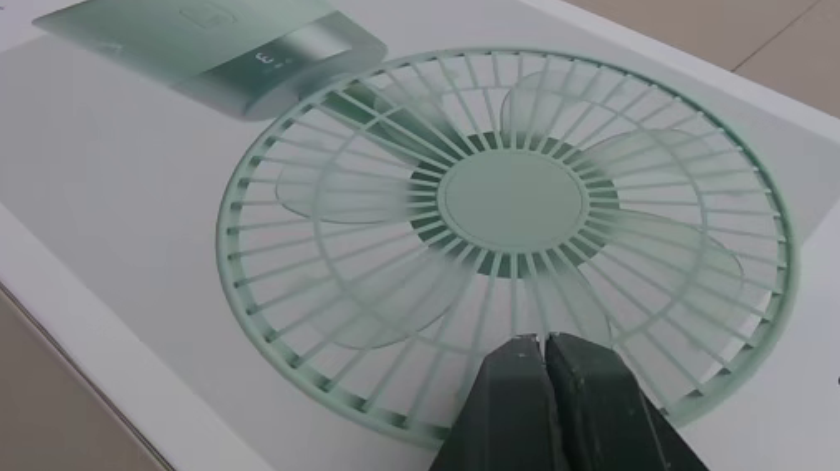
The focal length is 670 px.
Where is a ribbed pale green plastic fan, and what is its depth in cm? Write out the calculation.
Location: (450, 203)
Edge pixels: (219, 263), (787, 221)
Apparent size = √((787 − 219)² + (263 − 221)²) = 570 px
True size ≈ 10.8 cm
Depth = focal length × true size / apparent size = 670 × 10.8 / 570 = 12.7 cm
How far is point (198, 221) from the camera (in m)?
0.124
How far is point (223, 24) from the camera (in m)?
0.167
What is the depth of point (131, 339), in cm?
10.7
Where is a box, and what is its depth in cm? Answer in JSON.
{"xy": [309, 158], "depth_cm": 13.7}
